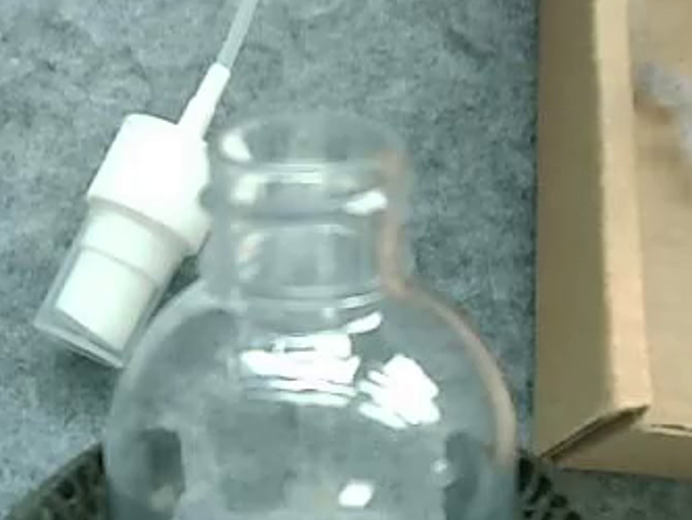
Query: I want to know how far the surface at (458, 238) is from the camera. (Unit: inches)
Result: About 7.1 inches.
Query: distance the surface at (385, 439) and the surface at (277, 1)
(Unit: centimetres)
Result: About 12.5 centimetres.
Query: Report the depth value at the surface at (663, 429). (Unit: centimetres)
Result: About 12.8 centimetres.
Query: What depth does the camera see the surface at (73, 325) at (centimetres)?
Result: About 15.5 centimetres.
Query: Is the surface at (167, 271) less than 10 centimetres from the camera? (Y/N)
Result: N.
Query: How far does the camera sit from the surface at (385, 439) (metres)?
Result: About 0.096 metres.
